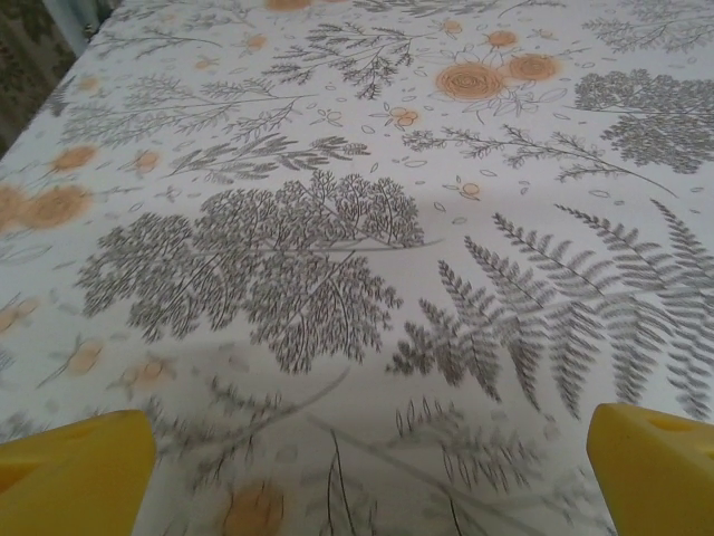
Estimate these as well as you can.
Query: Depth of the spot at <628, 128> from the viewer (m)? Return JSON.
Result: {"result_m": 0.227}
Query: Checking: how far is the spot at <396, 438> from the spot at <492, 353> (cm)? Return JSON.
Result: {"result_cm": 4.7}
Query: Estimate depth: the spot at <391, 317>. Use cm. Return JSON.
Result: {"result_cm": 17.1}
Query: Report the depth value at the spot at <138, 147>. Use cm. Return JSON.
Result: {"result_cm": 24.8}
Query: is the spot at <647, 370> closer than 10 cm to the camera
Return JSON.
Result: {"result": false}
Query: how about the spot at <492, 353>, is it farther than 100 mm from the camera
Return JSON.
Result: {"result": true}
